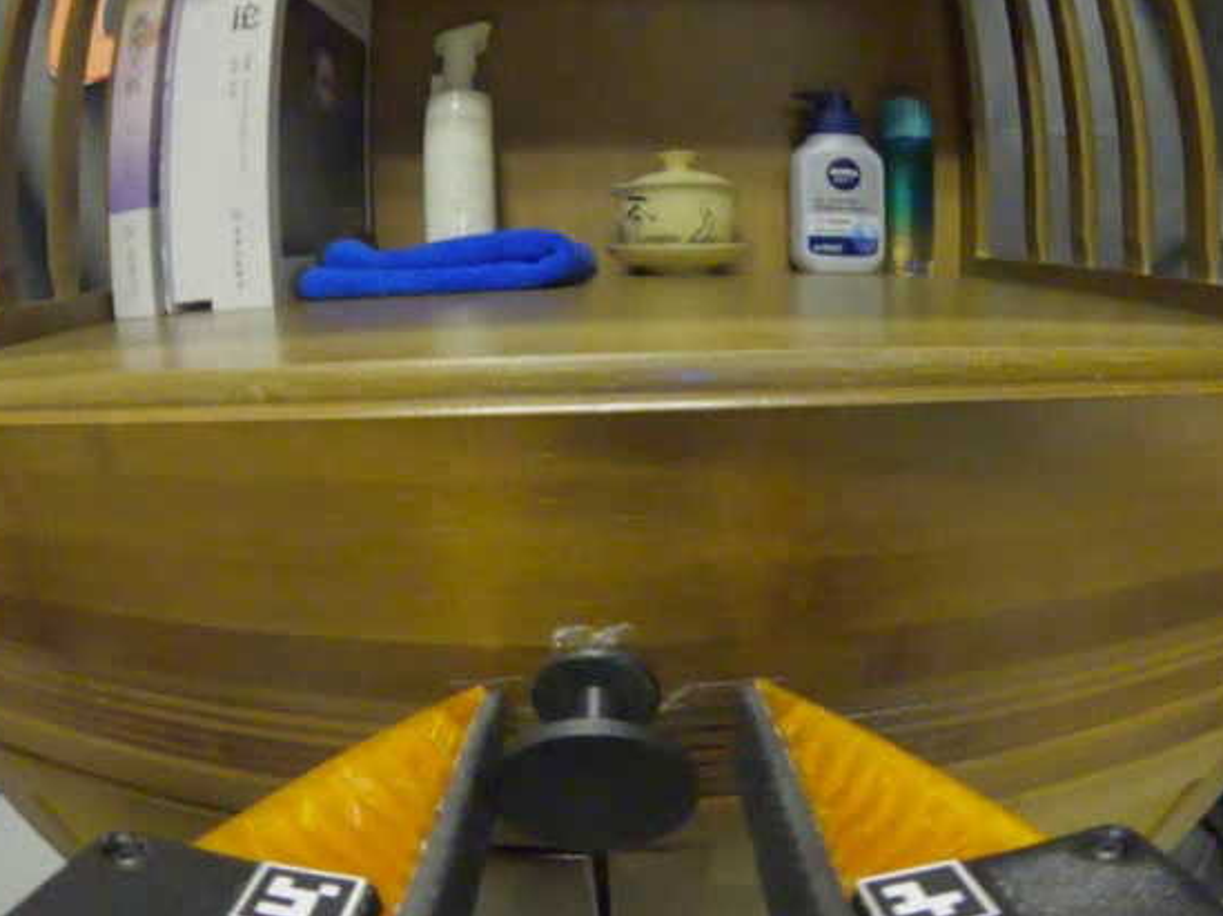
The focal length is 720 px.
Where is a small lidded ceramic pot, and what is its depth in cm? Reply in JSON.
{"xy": [676, 208], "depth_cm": 39.5}
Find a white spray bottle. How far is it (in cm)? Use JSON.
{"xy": [462, 143], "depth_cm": 41.4}
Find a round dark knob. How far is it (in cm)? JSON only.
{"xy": [595, 761], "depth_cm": 11.3}
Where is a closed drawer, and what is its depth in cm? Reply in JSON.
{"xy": [297, 582], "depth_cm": 13.8}
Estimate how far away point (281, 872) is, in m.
0.06
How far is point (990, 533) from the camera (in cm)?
13.7
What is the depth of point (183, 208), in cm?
30.1
